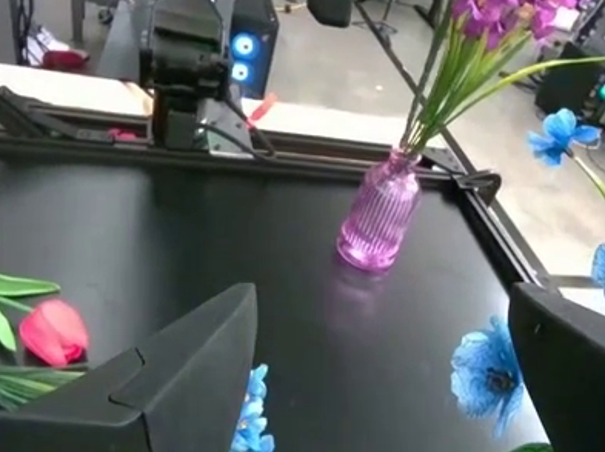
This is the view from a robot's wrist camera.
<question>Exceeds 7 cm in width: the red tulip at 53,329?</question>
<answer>No.</answer>
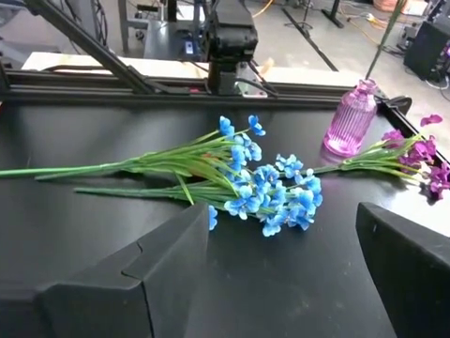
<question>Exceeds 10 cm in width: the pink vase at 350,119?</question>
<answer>No.</answer>
